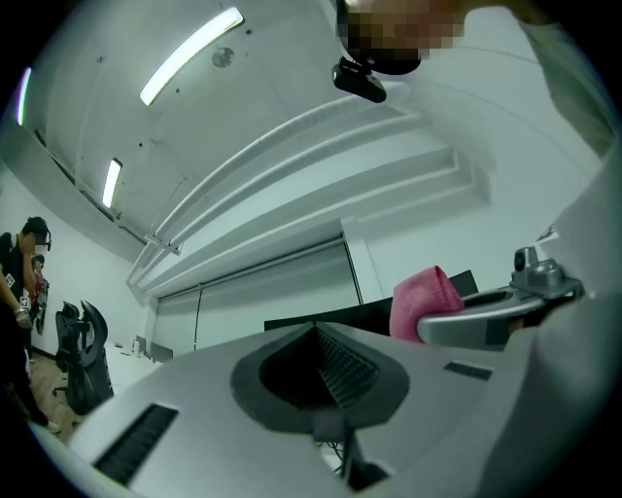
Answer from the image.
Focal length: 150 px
How far does point [209, 221] sit from point [280, 140]? Answer in millimeters. Digits only.

851

If I'm looking through this camera, how far away is the monitor @ [322, 316]? Answer in millimeters. Digits only. Not visible? Then just say "None".

362

Does this frame include the cloth?

yes

